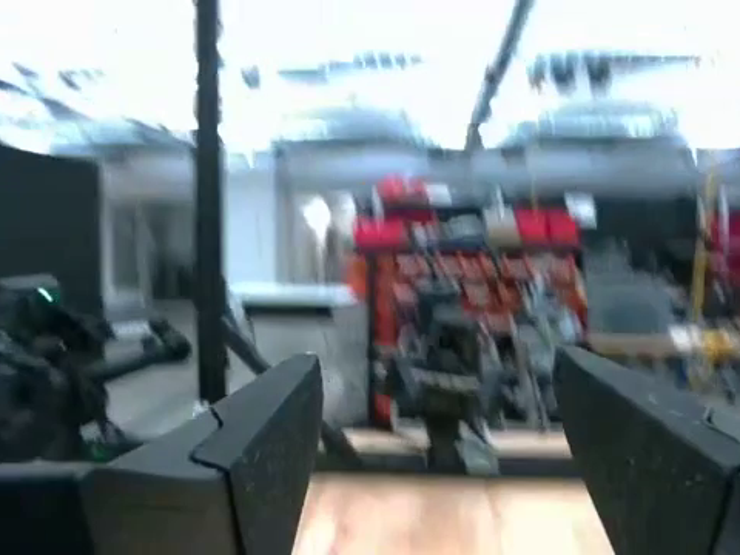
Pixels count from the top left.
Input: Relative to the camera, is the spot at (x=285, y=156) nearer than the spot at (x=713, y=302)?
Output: No
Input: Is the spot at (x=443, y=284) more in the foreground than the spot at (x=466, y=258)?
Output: Yes
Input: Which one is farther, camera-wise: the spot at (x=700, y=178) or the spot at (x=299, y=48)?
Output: The spot at (x=700, y=178)
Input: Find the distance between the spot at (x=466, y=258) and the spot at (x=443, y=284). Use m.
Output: 1.6 metres
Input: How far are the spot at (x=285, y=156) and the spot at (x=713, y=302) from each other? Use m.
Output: 3.2 metres
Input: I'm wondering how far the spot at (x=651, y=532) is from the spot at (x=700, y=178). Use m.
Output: 4.3 metres
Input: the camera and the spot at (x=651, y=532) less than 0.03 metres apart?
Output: No
